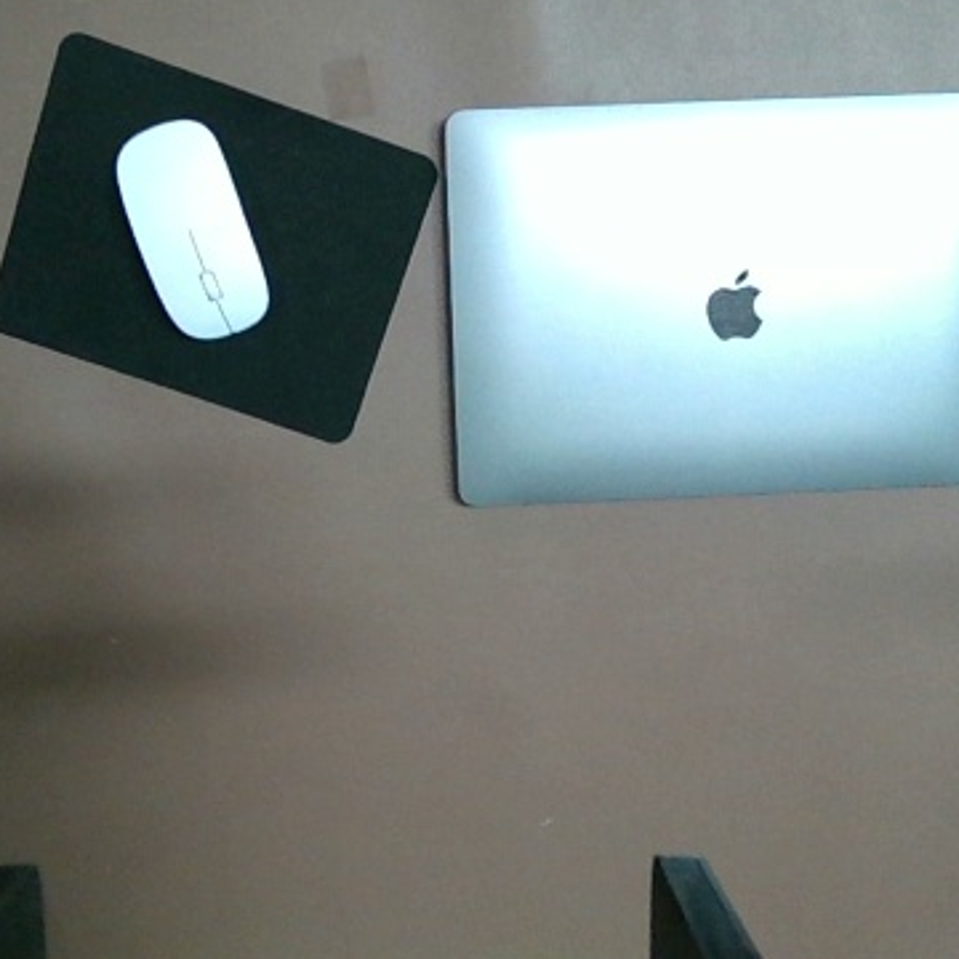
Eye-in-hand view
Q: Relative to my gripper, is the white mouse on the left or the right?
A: left
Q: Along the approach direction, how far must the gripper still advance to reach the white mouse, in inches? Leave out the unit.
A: 14.9
